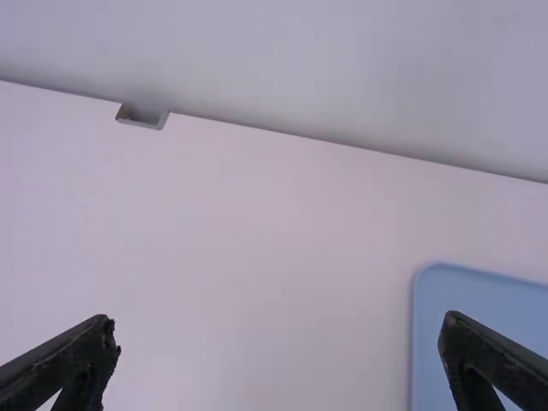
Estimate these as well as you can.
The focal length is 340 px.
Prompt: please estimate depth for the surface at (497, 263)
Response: 382 millimetres.

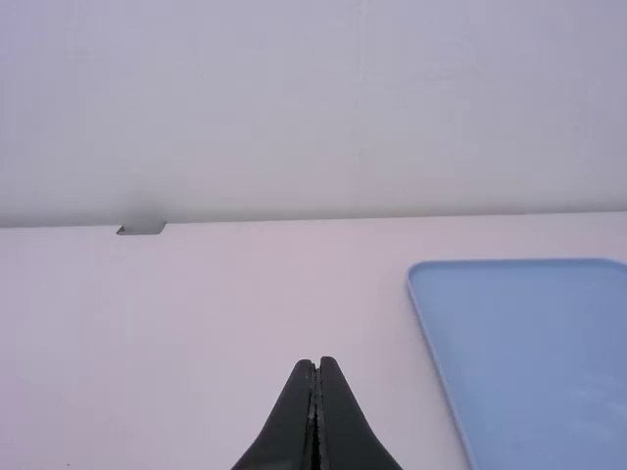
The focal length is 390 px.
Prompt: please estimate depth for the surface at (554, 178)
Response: 589 millimetres.

